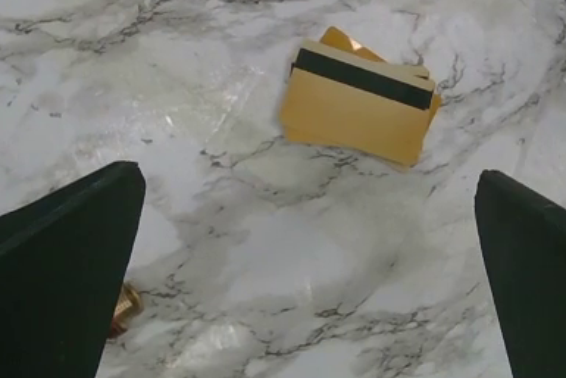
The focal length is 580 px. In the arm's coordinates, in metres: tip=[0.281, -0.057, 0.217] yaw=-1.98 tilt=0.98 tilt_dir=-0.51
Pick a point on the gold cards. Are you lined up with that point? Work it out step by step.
Gold cards: at (360, 106)
Going straight down, the gripper lands at: (267, 177)
Error right in the image ≈ 0.056 m
Error up in the image ≈ 0.043 m
Image right, in the arm's axes = (cos(yaw), sin(yaw)) = (cos(-1.98), sin(-1.98)) = (-0.398, -0.917)
Image up, in the arm's axes = (-sin(yaw), cos(yaw)) = (0.917, -0.398)
Move = error right * image right + error up * image up = 0.056 * (-0.398, -0.917) + 0.043 * (0.917, -0.398) = (0.017, -0.068) m
Target = tip + move = (0.281, -0.057) + (0.017, -0.068) = (0.298, -0.125) m
Distance to move = sqrt(0.017^2 + (-0.068)^2) = 0.070 m
Lined up (within 0.02 m)? 0.070 >= 0.02, so no
